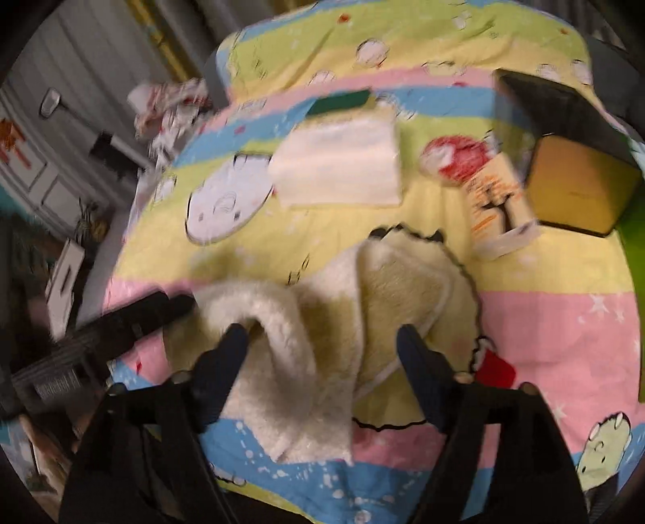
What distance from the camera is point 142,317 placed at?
0.311 ft

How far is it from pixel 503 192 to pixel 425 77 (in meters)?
0.347

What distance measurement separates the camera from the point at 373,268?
0.181 metres

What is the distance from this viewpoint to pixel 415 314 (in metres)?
0.157

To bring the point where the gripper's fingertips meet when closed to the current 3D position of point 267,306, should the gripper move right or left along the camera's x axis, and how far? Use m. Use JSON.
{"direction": "left", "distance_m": 0.031}

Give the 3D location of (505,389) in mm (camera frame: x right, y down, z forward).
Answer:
(64, 45, 62)

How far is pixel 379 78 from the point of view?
363mm

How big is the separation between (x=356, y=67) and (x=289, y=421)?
609 millimetres

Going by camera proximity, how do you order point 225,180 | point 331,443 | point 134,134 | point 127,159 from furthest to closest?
1. point 134,134
2. point 127,159
3. point 225,180
4. point 331,443

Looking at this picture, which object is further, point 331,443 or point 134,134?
point 134,134

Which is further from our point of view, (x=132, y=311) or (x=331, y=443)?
(x=331, y=443)

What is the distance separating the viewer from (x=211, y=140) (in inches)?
16.67

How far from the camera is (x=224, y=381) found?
0.081m

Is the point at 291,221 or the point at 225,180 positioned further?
the point at 225,180

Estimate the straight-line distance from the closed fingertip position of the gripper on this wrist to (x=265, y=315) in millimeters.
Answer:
33

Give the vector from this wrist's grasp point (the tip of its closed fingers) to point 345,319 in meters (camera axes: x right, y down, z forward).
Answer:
(0.013, 0.000, 0.031)

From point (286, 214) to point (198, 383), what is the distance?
7.99 inches

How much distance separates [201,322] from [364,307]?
109 millimetres

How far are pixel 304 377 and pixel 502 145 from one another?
0.904 feet

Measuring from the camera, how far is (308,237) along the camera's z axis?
225mm

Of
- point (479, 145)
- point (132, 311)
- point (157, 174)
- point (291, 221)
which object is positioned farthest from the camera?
point (157, 174)

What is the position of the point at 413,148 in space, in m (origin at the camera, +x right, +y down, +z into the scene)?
(0.098, -0.127, 0.239)

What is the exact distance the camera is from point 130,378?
199 mm

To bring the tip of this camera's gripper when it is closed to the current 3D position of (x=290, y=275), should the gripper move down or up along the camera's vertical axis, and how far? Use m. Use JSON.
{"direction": "up", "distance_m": 0.027}

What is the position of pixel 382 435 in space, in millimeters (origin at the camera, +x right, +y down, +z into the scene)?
(36, 105, 121)

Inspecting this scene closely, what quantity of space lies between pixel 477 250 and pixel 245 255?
207mm

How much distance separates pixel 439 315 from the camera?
15.1 centimetres
